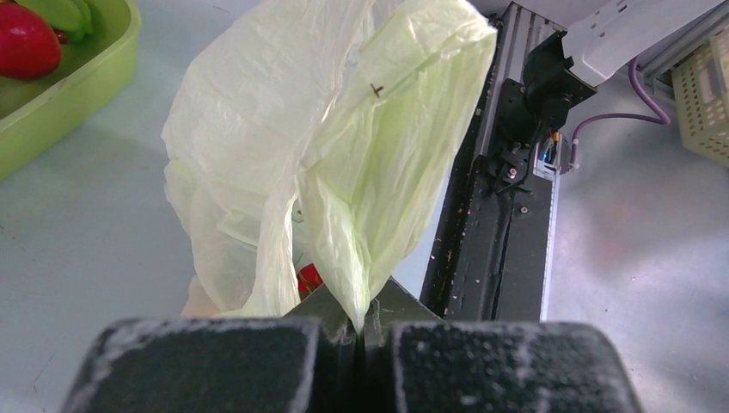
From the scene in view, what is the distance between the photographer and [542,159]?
21.88 inches

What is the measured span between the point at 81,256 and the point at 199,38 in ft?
1.032

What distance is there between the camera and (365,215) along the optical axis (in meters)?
0.083

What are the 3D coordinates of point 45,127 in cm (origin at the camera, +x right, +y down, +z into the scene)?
(-31.7, -7.8, 36.1)

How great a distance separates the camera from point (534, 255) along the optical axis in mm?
481

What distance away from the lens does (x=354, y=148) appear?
0.077 meters

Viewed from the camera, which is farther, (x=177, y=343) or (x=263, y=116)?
(x=263, y=116)

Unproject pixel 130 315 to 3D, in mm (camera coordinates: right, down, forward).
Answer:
(-226, 103, 349)

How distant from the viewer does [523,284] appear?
1.515 ft

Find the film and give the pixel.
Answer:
(344, 172)

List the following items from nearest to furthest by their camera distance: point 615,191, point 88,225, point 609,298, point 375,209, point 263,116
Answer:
1. point 375,209
2. point 263,116
3. point 88,225
4. point 609,298
5. point 615,191

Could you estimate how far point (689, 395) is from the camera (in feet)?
1.527

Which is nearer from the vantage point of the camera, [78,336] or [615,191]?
[78,336]

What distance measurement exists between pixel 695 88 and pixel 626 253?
14.84 inches

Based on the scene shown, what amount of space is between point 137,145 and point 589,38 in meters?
0.521

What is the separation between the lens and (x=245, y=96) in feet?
0.741

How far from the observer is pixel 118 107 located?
1.411 feet

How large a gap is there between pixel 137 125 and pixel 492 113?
0.486 m
